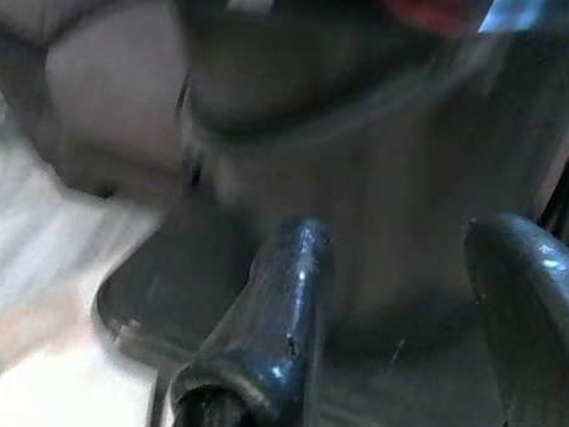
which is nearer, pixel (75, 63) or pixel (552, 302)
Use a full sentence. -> Out of pixel (75, 63) and pixel (552, 302), closest to the camera is pixel (552, 302).
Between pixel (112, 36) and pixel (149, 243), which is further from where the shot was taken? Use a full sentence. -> Between pixel (149, 243) and pixel (112, 36), the object deeper in the scene is pixel (112, 36).
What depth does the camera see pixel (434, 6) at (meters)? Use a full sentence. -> Pixel (434, 6) sits 0.199 metres from the camera.
